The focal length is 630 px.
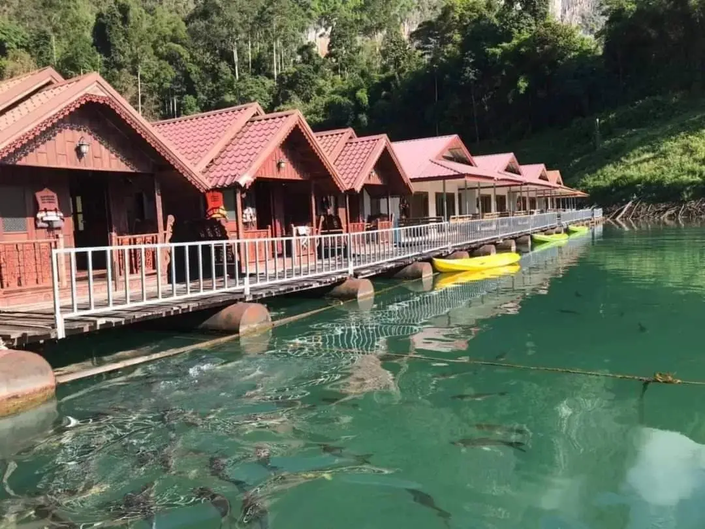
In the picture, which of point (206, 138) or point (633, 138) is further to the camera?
point (633, 138)

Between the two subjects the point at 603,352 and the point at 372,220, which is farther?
the point at 372,220

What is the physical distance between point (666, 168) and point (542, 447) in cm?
5505

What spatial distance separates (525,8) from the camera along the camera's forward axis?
262 feet

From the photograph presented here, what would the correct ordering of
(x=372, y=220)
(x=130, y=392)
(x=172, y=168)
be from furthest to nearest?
(x=372, y=220), (x=172, y=168), (x=130, y=392)

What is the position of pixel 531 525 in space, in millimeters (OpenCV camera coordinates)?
(1424, 2073, 5020)

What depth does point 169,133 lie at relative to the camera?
16500mm

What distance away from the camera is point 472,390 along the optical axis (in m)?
8.41

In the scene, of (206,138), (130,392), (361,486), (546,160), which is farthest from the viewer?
(546,160)

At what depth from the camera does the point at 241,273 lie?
47.9 ft

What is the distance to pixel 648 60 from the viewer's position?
2923 inches

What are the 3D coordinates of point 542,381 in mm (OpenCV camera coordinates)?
(2642, 1632, 8797)

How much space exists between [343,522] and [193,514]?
48.4 inches

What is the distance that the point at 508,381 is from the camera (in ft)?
28.9

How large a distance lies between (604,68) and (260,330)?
245 feet

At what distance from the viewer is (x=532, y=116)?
78688 mm

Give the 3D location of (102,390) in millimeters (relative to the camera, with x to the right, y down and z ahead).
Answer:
(-3435, 1729, 8688)

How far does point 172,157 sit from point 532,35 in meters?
71.8

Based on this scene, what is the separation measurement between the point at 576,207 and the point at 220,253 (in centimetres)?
5650

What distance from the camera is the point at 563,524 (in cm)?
502

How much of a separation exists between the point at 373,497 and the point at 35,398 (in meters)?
4.79

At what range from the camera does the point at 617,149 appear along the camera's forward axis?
6197cm
